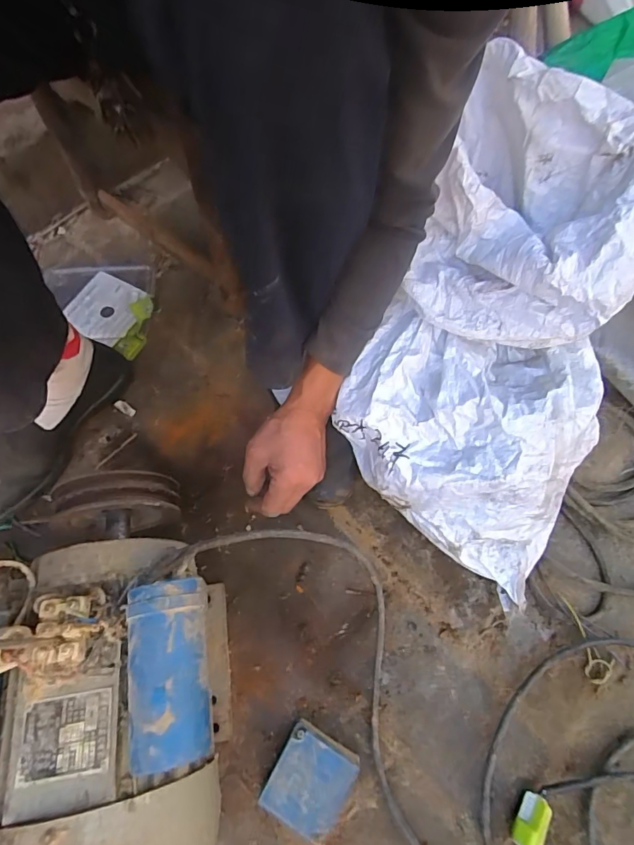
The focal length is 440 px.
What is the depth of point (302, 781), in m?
0.400
